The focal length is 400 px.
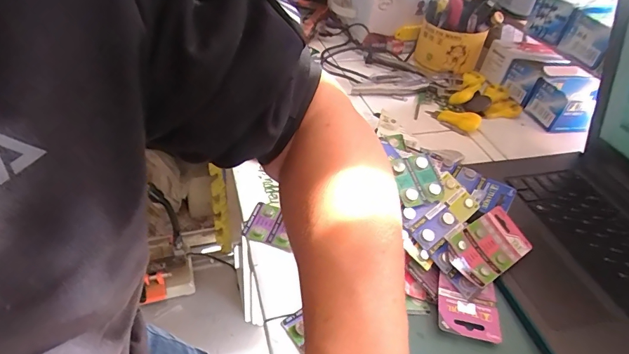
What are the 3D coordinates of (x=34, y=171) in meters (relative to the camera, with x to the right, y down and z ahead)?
(-0.115, -0.002, 0.163)

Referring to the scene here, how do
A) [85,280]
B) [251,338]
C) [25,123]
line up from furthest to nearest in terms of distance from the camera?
1. [251,338]
2. [85,280]
3. [25,123]

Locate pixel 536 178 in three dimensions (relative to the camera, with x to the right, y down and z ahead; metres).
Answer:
(0.267, 0.002, 0.476)

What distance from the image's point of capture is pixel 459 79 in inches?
25.37

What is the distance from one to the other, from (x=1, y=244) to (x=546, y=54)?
2.188 feet

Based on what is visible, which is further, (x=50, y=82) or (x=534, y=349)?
(x=534, y=349)

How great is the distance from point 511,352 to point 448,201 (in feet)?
0.458

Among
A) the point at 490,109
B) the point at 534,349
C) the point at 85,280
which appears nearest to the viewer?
the point at 85,280

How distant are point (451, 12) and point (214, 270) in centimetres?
95.0

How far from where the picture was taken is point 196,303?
111.9 centimetres

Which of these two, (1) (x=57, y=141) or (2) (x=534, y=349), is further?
(2) (x=534, y=349)

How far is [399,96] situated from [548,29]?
222 mm

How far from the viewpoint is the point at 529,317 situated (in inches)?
13.32

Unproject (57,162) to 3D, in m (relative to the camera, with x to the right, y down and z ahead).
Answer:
(-0.110, -0.006, 0.169)

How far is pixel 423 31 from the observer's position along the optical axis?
68.7cm

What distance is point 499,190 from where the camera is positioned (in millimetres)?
420

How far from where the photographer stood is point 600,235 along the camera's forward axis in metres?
0.412

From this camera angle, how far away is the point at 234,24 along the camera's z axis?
0.203 meters

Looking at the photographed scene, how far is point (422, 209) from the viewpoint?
375mm

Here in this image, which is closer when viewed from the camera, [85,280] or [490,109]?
[85,280]

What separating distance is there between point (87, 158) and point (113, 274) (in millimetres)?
80

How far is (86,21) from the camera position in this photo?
0.166 meters

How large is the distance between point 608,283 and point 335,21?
2.210ft
